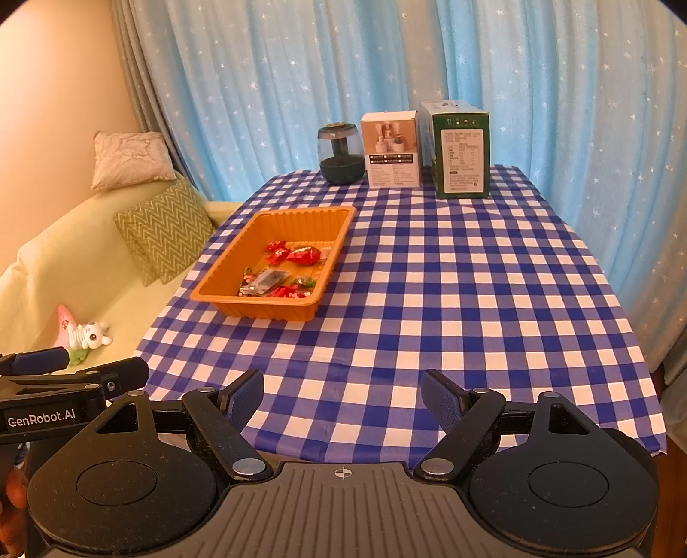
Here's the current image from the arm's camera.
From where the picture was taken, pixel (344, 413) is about 35 centimetres away.
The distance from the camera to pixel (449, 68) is 75 centimetres.
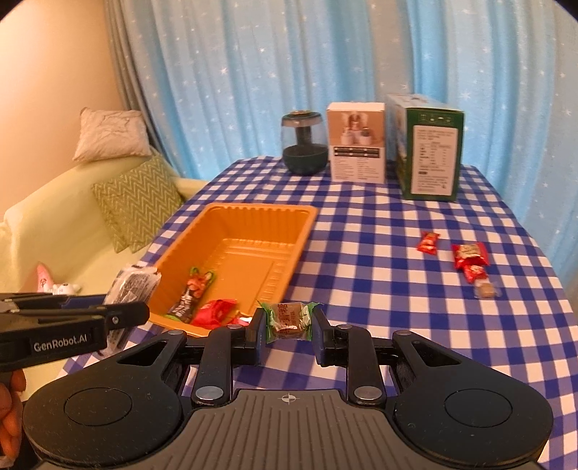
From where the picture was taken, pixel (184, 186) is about 130 centimetres away.
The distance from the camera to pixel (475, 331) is 28 centimetres.
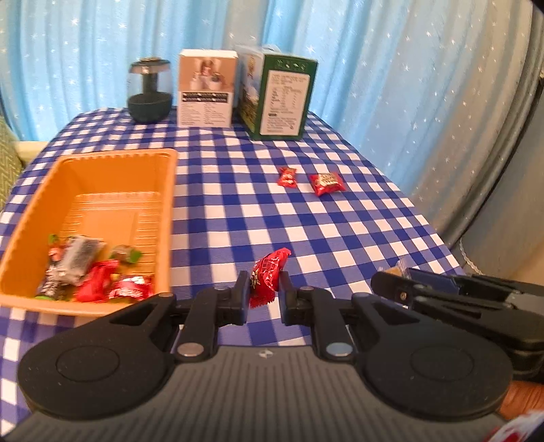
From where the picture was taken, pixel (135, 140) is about 50 centimetres away.
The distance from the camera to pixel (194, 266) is 29 centimetres.
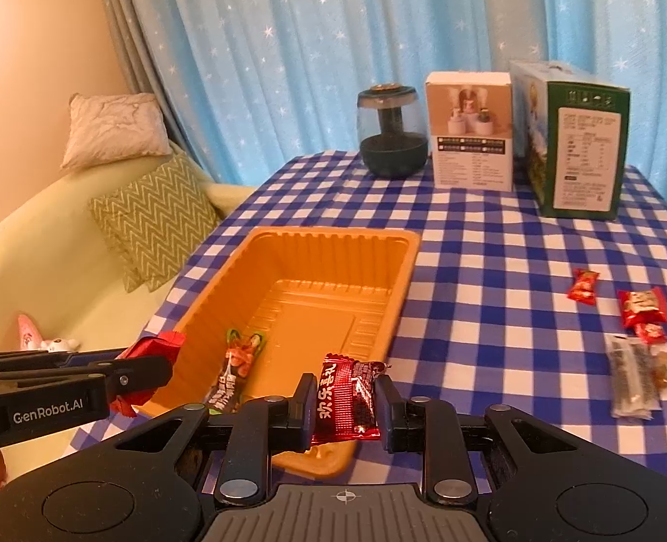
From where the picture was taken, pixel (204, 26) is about 99 centimetres away.
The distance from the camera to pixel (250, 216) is 64 centimetres.
